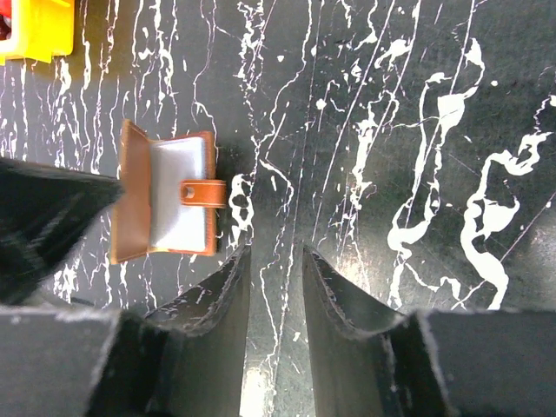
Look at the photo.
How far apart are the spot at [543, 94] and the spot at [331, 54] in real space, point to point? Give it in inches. It's about 4.7 in.
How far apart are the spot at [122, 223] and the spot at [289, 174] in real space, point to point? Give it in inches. It's about 5.5 in.
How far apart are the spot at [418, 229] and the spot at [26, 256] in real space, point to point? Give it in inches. It's about 8.3 in.
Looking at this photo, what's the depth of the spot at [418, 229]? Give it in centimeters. Around 19.8 cm.
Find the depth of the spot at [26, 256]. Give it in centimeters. 17.0 cm.
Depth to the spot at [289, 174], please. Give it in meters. 0.245 m from the camera.
